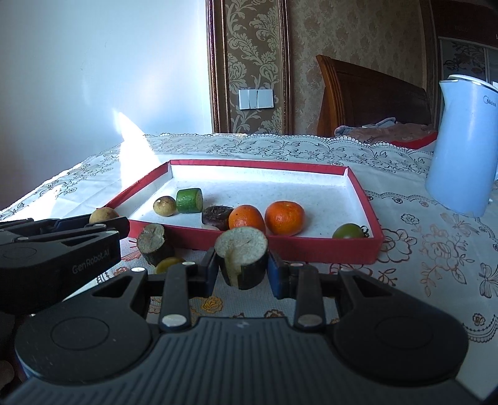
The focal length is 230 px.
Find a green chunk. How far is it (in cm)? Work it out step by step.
Pixel: (189, 198)
Edge pixels: (189, 188), (190, 212)
Size in the image = √((190 − 189)² + (212 − 188)²) = 24 px
Real size ≈ 3.1 cm
Distance = focal length × real size / size in the image = 230 × 3.1 / 24 = 29.7 cm
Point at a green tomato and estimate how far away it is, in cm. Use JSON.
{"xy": [348, 231], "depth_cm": 20.6}
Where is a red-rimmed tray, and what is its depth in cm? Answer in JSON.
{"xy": [332, 198], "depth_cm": 31.9}
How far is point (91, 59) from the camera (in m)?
0.659
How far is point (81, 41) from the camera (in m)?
0.601
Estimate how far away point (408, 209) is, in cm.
28.2
